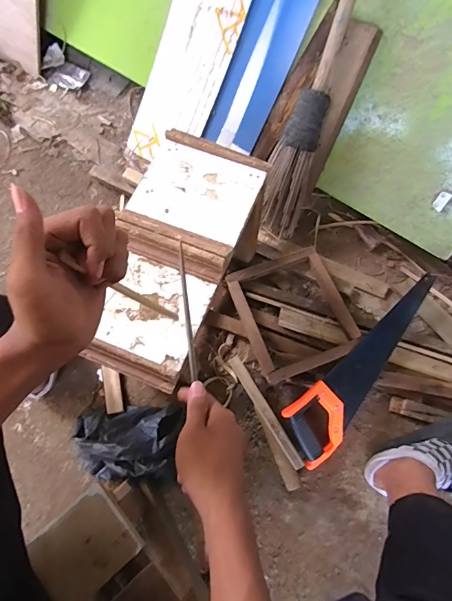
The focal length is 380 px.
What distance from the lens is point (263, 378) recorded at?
775mm

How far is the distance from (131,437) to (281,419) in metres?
0.290

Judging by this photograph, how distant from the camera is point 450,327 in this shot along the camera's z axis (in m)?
0.804

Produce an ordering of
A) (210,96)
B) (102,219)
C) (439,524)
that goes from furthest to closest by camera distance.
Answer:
(210,96) → (439,524) → (102,219)

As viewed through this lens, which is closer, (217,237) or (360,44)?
(217,237)

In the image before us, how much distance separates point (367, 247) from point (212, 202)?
45.2 centimetres

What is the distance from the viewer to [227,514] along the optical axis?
1.111ft

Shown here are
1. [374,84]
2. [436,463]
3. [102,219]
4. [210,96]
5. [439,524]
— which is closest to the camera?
[102,219]

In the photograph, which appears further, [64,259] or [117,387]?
[117,387]

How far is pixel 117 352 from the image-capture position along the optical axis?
19.70 inches

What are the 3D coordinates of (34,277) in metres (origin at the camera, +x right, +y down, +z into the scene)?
(-0.123, -0.015, 0.247)

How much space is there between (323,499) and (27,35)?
4.217 feet

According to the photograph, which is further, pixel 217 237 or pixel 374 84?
pixel 374 84

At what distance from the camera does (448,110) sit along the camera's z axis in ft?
2.254

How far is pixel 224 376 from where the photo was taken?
2.628ft

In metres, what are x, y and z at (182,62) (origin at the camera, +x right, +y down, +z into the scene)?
(-0.096, -0.527, 0.844)

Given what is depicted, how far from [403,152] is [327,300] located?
0.326 metres

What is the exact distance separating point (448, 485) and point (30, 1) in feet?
4.500

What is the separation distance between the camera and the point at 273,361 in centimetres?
78.2

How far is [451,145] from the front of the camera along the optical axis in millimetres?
702

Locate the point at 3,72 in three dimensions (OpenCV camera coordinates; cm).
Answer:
(-60.6, -62.0, 103.5)

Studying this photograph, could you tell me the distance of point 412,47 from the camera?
2.204 ft

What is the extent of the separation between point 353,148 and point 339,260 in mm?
238
